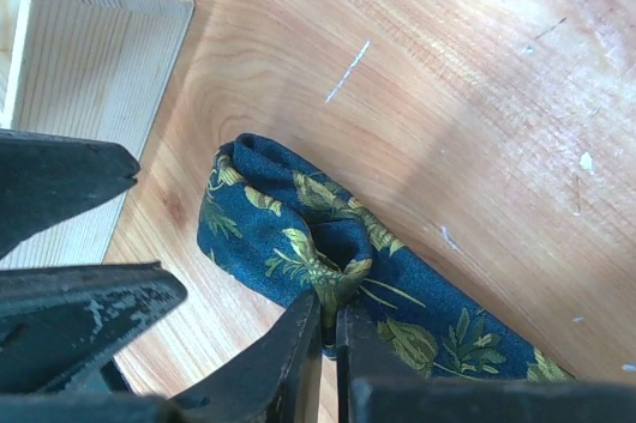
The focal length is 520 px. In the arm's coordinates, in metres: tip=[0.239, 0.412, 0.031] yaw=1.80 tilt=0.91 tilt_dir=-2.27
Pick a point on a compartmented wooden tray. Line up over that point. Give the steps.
Compartmented wooden tray: at (25, 43)
Where the gripper would land: (362, 291)
Gap right in the picture ≈ -0.086 m
Gap up in the picture ≈ 0.077 m
Picture right, in the arm's axes = (cos(yaw), sin(yaw)) = (cos(1.80), sin(1.80)) = (-0.227, 0.974)
Picture up, in the arm's axes = (-sin(yaw), cos(yaw)) = (-0.974, -0.227)
Move = gap right × picture right + gap up × picture up = -0.086 × (-0.227, 0.974) + 0.077 × (-0.974, -0.227) = (-0.055, -0.101) m
Target = tip + move = (0.239, 0.412) + (-0.055, -0.101) = (0.184, 0.311) m
Distance to move = √((-0.055)² + (-0.101)²) = 0.115 m
Lined up before the move (within 0.02 m)? 0.115 ≥ 0.02, so no
